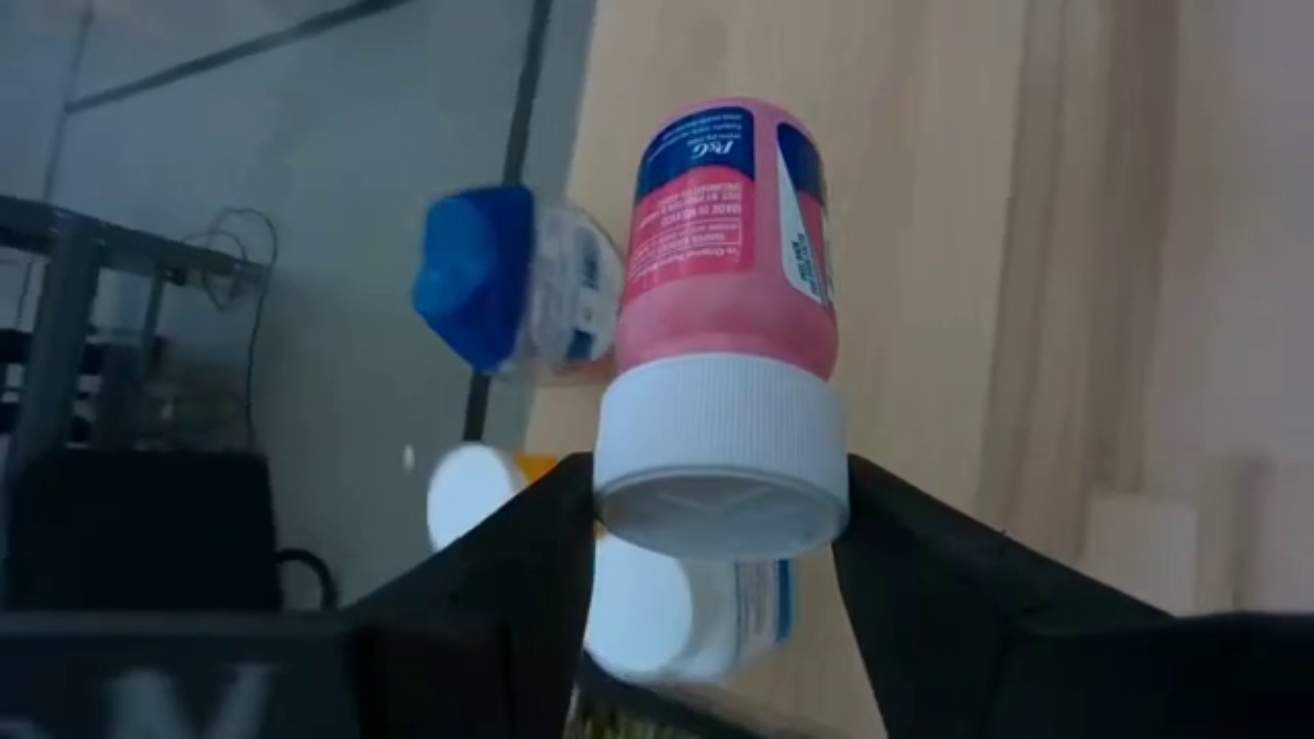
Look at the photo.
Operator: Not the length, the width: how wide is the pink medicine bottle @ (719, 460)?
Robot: 3.3 centimetres.
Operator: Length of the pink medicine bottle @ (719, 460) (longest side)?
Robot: 7.7 centimetres.
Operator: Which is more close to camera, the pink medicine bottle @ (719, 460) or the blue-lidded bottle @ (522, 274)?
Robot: The pink medicine bottle.
